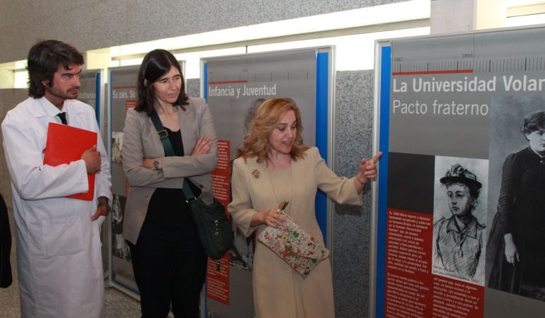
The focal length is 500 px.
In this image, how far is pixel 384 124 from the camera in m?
2.14

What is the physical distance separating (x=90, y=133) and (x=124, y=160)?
0.73ft

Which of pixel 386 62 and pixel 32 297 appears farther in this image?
pixel 32 297

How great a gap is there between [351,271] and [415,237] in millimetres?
794

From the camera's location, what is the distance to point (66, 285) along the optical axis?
251 centimetres

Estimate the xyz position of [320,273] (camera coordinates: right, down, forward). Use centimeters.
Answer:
(22, 52, 229)

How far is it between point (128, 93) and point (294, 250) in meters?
2.35

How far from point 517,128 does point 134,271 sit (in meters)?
2.01

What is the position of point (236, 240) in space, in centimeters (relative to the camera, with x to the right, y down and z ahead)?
(-23, 51, 313)

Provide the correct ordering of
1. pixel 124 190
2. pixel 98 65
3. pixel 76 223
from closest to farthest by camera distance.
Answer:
1. pixel 76 223
2. pixel 124 190
3. pixel 98 65

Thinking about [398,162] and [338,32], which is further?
[338,32]

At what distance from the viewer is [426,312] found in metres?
2.07

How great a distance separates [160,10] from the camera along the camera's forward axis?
3.89 m

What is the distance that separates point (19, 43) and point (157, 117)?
477 centimetres

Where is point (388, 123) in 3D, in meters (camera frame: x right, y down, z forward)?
(0.49, -0.15, 2.12)

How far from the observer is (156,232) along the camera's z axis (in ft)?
8.35

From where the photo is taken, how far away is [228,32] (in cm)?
337

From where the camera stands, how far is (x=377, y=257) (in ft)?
7.30

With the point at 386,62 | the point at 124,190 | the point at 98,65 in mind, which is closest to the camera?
the point at 386,62

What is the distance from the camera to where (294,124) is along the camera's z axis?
7.53ft

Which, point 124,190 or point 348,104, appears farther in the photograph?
point 124,190

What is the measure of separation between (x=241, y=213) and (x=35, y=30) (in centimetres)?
481

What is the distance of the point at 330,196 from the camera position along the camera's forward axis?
236 cm
